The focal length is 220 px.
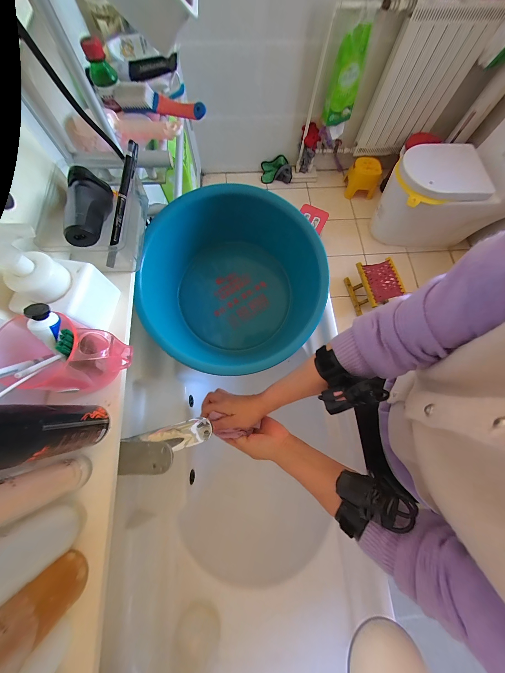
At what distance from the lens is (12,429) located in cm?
16.4

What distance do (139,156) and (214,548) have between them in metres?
0.735

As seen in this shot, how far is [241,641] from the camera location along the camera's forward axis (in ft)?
1.323

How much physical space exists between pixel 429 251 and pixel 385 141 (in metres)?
0.970

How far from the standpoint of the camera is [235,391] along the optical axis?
0.583 metres

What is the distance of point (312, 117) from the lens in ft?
4.849

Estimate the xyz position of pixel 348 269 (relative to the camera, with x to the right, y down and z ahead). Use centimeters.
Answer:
(71.3, -49.7, 167.7)

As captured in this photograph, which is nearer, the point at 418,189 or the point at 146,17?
the point at 146,17

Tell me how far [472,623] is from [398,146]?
269.7cm

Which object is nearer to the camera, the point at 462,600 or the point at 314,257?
the point at 462,600

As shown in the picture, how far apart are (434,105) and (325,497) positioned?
2790 millimetres

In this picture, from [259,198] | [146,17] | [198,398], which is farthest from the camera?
[198,398]

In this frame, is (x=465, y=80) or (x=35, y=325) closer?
(x=35, y=325)

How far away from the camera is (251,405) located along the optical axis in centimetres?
41.4

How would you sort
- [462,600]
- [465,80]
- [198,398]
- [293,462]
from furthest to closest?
[465,80] > [198,398] > [293,462] > [462,600]

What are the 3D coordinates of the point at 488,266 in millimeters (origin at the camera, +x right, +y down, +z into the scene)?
(203, -61, 194)

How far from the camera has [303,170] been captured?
186.3 cm

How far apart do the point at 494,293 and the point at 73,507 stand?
1.448 ft

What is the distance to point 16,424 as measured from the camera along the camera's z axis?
0.547ft

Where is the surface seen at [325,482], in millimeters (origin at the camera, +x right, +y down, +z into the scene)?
(111, 224, 345)

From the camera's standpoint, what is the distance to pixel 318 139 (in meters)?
1.643

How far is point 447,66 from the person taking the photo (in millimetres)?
1440

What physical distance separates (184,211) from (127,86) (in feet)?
0.615
